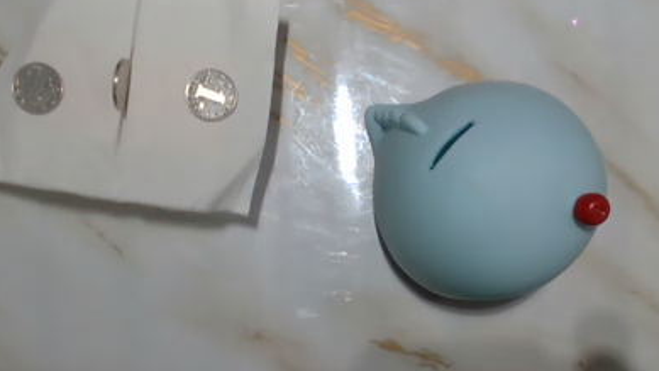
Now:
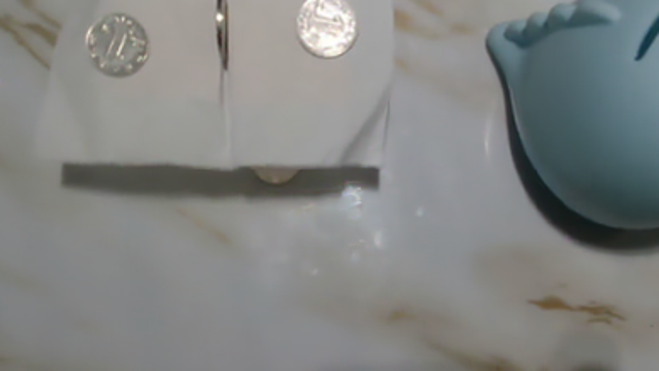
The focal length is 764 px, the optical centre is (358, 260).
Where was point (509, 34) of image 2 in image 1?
[375, 117]
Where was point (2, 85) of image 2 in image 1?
out of view
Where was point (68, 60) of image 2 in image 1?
out of view
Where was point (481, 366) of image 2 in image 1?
out of view
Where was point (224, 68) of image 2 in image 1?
[123, 118]
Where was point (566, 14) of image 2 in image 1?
[396, 118]
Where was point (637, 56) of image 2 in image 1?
[431, 167]
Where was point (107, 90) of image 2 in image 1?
[24, 124]
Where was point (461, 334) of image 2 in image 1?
[309, 361]
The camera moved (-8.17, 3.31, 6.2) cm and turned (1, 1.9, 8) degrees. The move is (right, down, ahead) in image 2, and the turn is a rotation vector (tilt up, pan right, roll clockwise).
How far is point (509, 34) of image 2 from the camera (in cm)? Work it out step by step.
Match in image 1: (375, 117)
Lens distortion: small
Corrected for the turn = (375, 117) rotated by (-1, -1.9, -8) degrees = (331, 131)
Disparity in x = 331 - 509 = -178 px
Pixels from centre = 331 - 358 = -27 px
Depth = (focal length * move right - pixels from centre * move ahead) / disparity = (764 * (-8.17) - (-27) * 6.2) / (-178) = (-6241.88 - (-167.4)) / (-178) = -6074.48 / (-178) = 34.1 cm
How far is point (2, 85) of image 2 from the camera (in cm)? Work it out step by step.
Match in image 1: out of view, so can't triangulate
Depth ≈ 35.6 cm
